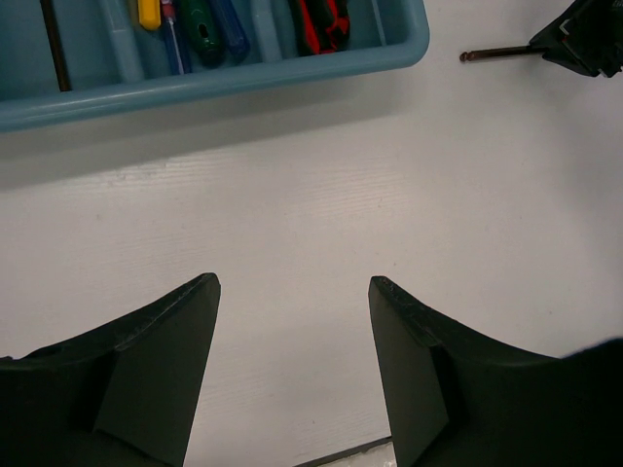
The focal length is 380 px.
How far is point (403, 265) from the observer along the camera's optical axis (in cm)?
43.1

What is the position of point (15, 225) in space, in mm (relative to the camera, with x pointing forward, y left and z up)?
(333, 259, 13)

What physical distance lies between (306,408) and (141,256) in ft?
0.76

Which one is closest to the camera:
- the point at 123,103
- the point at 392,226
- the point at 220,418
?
the point at 123,103

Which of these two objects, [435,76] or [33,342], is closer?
[33,342]

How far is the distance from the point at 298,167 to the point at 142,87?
0.557ft

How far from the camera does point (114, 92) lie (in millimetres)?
270

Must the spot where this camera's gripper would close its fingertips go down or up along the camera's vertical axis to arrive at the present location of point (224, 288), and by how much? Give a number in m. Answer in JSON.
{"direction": "down", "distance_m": 0.032}

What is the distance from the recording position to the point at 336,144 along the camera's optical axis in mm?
409

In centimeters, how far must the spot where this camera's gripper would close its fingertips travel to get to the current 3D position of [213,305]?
3.2

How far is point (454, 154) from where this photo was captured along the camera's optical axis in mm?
446

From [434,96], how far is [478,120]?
0.06 m

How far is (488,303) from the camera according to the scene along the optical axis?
46.1 cm

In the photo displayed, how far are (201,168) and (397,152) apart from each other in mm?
215

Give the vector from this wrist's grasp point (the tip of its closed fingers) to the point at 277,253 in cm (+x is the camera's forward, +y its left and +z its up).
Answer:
(24.5, 2.5, 0.2)

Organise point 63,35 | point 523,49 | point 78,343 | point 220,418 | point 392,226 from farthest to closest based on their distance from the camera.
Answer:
point 523,49, point 392,226, point 220,418, point 63,35, point 78,343

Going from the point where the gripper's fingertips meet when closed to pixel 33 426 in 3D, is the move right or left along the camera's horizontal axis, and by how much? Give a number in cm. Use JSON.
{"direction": "left", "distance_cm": 3.5}

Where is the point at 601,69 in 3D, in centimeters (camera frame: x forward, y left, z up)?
(39.4, -30.7, 17.8)

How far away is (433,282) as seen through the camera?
1.447 ft

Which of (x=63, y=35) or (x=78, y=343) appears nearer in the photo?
(x=78, y=343)

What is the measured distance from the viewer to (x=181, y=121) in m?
0.37

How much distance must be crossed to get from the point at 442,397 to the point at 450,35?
0.48 m

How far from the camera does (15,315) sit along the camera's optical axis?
0.33 meters

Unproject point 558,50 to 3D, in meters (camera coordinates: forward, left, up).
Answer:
(0.418, -0.279, 0.211)

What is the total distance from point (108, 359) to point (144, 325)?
22 millimetres

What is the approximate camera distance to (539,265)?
1.575ft

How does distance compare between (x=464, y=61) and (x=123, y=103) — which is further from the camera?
(x=464, y=61)
